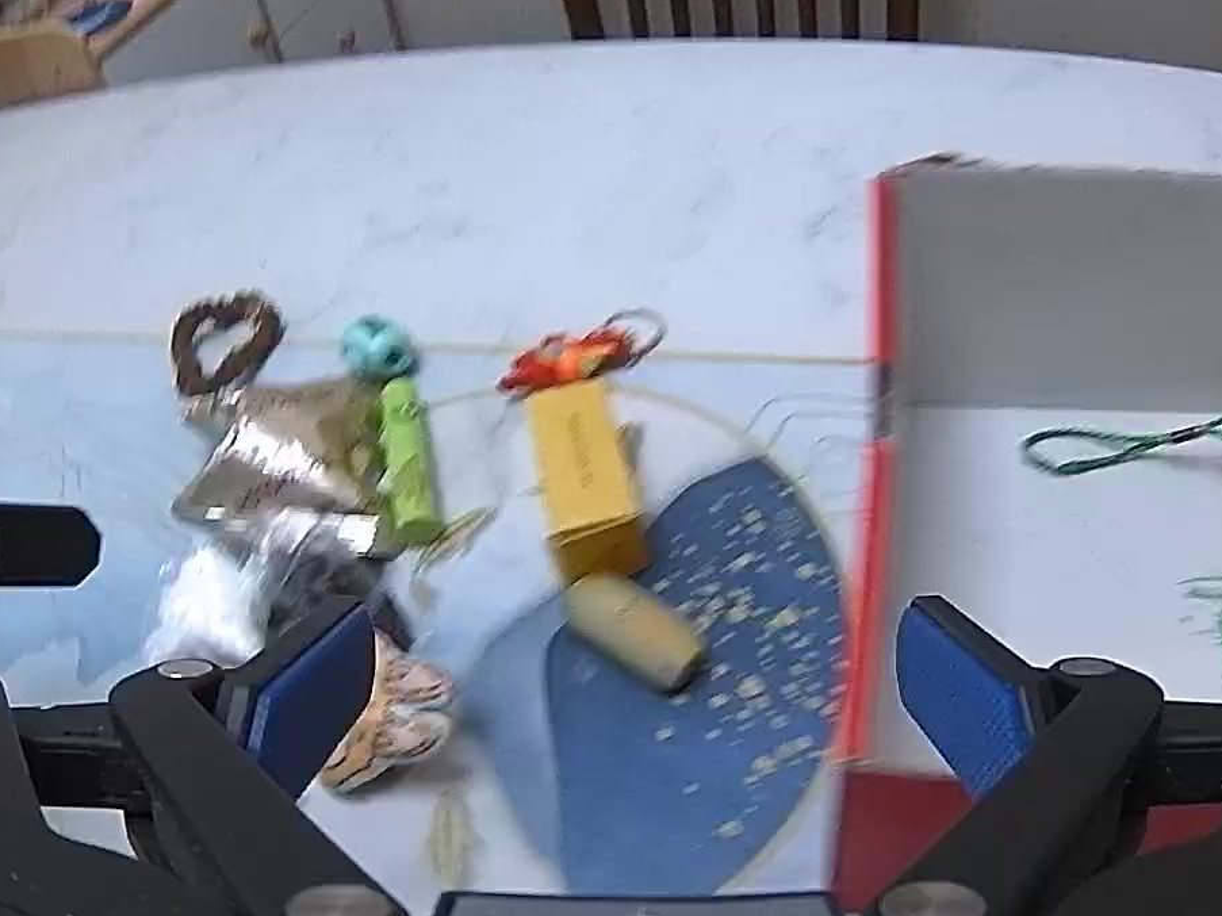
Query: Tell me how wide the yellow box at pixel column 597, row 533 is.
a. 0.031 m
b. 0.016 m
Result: a
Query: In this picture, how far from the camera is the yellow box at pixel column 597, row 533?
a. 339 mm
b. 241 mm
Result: a
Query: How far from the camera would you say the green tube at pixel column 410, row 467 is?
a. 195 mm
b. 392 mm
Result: b
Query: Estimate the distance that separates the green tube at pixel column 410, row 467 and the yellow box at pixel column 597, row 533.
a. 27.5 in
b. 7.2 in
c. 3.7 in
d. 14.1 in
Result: c
